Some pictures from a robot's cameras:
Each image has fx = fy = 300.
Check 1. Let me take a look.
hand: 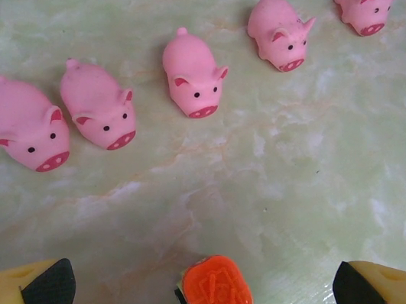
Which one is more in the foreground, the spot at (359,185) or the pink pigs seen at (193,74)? the pink pigs seen at (193,74)
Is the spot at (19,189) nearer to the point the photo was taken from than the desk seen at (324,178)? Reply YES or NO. YES
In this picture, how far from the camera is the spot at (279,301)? 6.2 in
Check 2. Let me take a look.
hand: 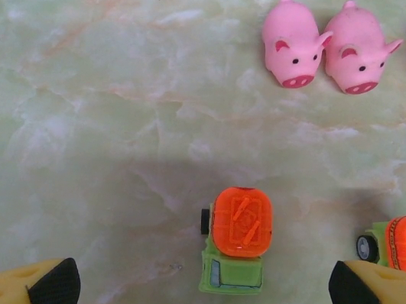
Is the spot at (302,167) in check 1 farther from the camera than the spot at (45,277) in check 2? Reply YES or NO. YES
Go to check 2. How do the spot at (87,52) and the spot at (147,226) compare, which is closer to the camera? the spot at (147,226)
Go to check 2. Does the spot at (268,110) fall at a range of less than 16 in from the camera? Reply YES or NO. YES
